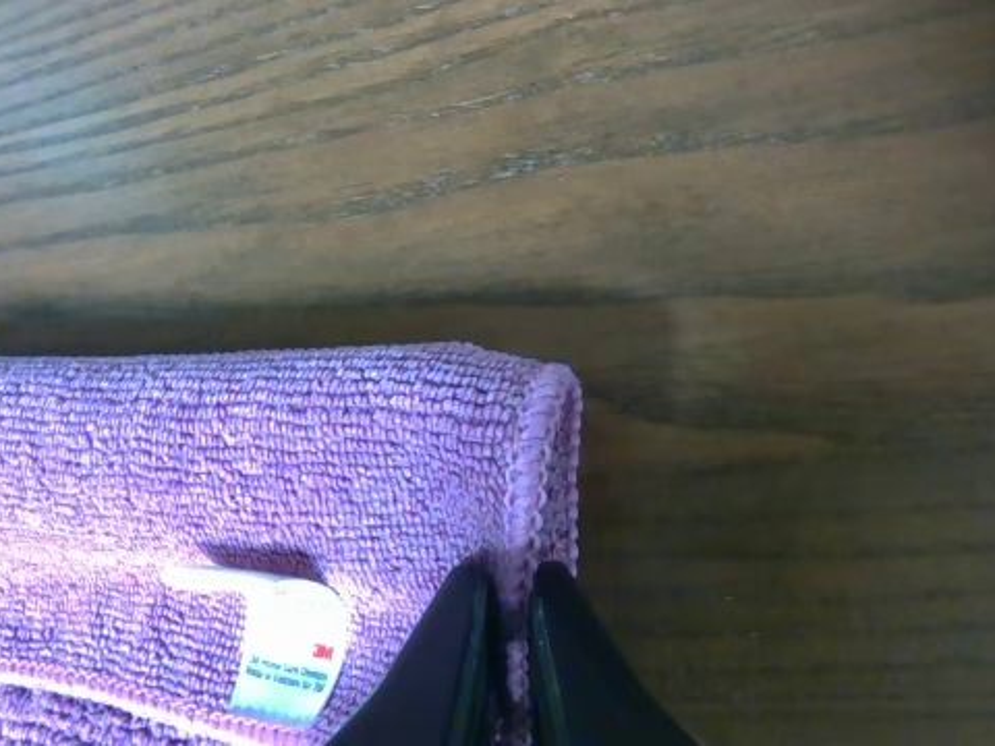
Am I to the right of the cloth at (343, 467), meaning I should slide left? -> yep
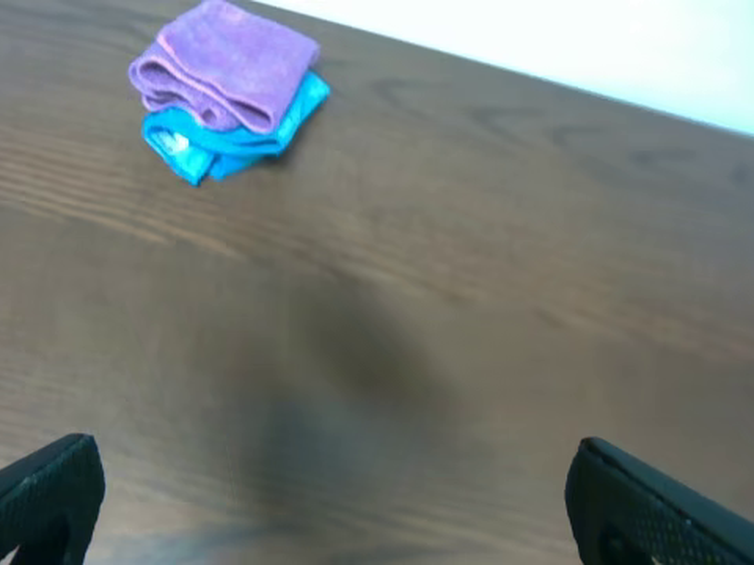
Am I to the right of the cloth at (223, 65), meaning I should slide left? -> yep
